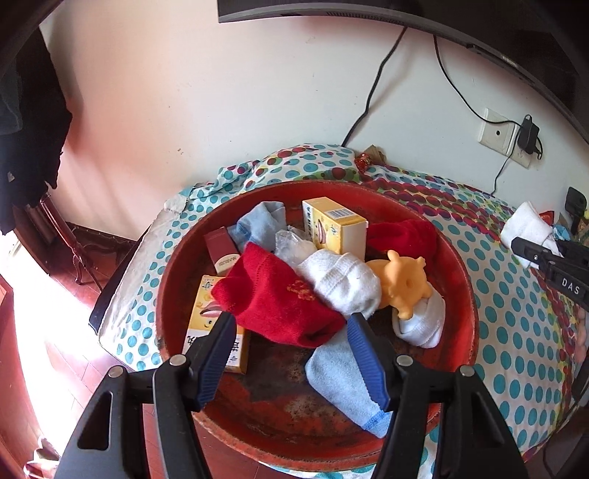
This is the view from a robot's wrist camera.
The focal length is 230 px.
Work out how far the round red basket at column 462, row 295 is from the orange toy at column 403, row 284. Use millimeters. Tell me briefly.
~100 mm

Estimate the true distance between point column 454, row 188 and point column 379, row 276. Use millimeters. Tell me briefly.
It comes to 385 mm.

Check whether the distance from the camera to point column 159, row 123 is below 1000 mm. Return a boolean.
True

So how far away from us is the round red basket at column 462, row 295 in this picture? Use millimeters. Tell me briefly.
The depth is 187 mm.

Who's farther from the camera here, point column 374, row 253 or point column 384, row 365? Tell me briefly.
Point column 374, row 253, it's more distant.

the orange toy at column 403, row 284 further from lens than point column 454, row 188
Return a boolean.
False

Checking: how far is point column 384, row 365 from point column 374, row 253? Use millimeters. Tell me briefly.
It's about 167 mm.

